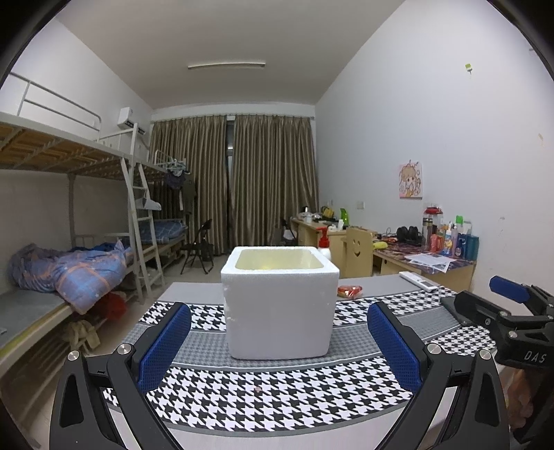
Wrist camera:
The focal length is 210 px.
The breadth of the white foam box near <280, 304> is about 16.9 cm.
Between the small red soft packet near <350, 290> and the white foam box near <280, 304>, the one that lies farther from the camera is the small red soft packet.
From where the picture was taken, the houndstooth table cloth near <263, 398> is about 23.8 cm away.
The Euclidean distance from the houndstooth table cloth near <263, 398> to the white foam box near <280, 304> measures 14.4 cm.
